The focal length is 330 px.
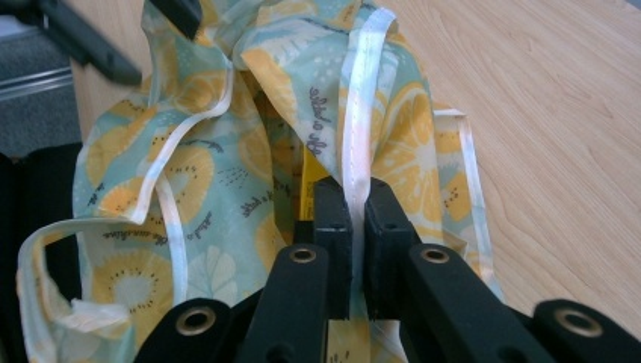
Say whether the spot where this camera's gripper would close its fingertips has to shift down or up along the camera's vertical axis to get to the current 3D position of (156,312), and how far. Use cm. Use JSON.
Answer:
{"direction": "down", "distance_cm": 5.0}

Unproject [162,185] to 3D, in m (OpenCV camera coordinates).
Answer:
(-0.076, 0.002, 0.158)

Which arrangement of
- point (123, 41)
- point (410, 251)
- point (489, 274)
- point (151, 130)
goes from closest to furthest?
point (410, 251) < point (151, 130) < point (489, 274) < point (123, 41)

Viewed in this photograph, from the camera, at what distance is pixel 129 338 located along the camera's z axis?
136 mm

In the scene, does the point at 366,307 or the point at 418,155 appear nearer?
the point at 366,307

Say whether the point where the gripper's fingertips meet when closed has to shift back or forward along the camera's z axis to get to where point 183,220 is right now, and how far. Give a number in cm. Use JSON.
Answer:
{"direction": "forward", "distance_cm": 3.9}

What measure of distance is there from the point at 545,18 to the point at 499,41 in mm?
82

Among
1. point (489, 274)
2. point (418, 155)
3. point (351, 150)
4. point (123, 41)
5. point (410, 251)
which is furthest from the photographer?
point (123, 41)

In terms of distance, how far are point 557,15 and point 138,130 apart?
1.463 ft

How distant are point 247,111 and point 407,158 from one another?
9.8 centimetres

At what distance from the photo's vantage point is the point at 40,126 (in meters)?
0.970

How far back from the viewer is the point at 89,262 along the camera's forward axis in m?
0.155

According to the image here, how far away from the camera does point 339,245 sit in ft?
0.258

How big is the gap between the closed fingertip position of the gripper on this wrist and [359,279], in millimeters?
31

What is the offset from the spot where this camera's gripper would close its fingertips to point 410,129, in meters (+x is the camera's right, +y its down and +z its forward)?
(0.026, -0.027, 0.015)

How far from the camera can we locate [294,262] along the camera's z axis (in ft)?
0.222

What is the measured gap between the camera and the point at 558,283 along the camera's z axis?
0.205m

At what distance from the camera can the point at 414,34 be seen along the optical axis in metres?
0.335

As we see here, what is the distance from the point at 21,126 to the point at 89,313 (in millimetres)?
1147

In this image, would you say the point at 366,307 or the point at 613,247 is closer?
the point at 366,307

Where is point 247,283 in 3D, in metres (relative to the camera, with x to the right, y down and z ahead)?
(-0.028, 0.040, 0.127)

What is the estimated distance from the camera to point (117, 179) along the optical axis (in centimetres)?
15.4

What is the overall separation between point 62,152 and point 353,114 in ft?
1.187

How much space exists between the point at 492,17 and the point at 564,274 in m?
0.288

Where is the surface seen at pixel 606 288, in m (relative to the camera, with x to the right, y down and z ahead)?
(0.180, 0.067, 0.205)

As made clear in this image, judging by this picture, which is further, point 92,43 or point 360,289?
point 92,43

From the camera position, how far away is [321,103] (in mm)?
110
